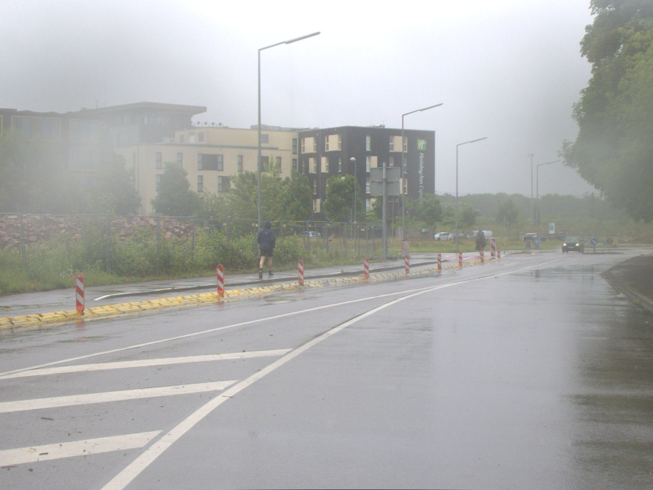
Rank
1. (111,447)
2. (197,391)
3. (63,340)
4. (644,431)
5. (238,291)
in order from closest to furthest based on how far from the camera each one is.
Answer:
(111,447)
(644,431)
(197,391)
(63,340)
(238,291)

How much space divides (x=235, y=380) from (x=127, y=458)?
14.4 ft

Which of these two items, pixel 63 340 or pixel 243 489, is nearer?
pixel 243 489

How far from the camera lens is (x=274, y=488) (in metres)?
8.26

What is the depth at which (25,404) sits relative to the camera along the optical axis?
38.2 ft

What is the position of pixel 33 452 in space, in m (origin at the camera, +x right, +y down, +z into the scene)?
(-1.94, 1.36, 9.30)

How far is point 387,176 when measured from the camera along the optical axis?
73817 mm

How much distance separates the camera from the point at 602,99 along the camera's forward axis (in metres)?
49.0

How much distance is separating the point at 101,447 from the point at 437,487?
2470 millimetres

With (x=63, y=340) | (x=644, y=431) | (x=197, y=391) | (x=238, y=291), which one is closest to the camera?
(x=644, y=431)

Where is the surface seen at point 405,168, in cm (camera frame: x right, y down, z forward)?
(417, -402, 7358)

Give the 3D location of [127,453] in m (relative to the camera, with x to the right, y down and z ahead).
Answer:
(-1.35, 1.41, 9.51)

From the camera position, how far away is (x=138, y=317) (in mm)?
24939

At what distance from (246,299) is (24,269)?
6.47m

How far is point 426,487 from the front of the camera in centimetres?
845

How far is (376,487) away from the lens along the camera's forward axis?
8.36m

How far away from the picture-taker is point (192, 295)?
31094 millimetres

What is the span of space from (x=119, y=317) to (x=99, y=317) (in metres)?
0.41

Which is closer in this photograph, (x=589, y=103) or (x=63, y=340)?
(x=63, y=340)

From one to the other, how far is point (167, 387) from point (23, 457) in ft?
13.1

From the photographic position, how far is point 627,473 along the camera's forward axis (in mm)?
9038

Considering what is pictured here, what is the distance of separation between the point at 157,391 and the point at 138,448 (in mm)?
3155

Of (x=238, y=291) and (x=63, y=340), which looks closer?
(x=63, y=340)
